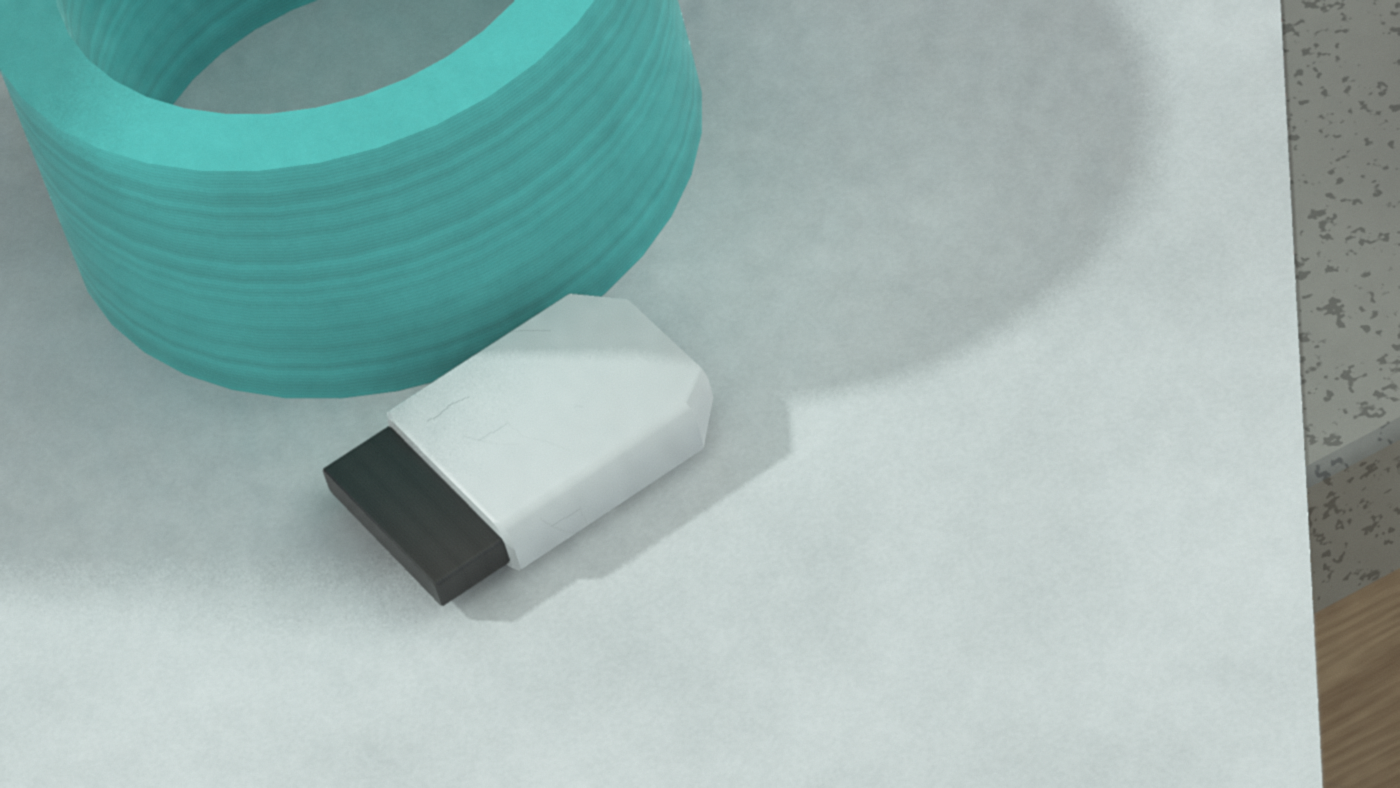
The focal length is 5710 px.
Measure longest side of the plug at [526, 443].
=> approx. 5.1 centimetres
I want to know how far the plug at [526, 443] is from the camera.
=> approx. 80.2 centimetres
